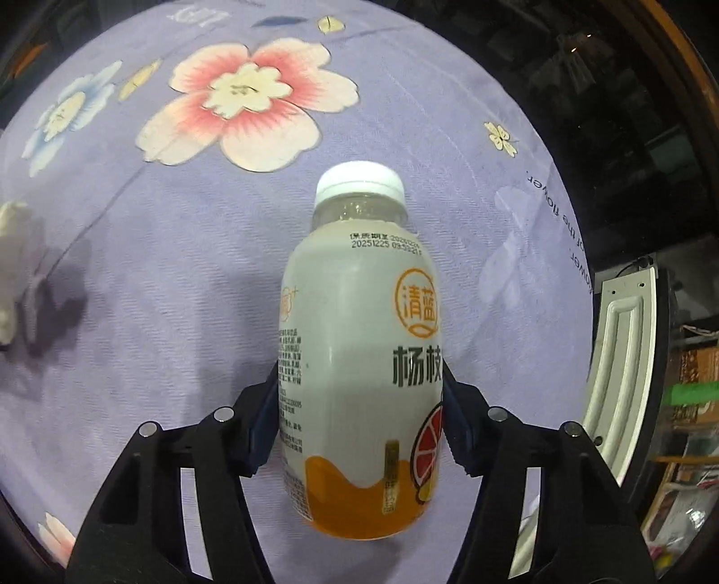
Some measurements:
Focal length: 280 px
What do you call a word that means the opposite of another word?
An antonym

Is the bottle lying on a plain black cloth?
No, the cloth is purple with flowers.

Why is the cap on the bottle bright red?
The bottle's cap isn't red; it's white.

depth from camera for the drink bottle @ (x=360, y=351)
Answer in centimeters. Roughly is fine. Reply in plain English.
Estimated at 8 cm.

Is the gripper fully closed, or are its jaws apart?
The jaws are apart, with a bottle between them.

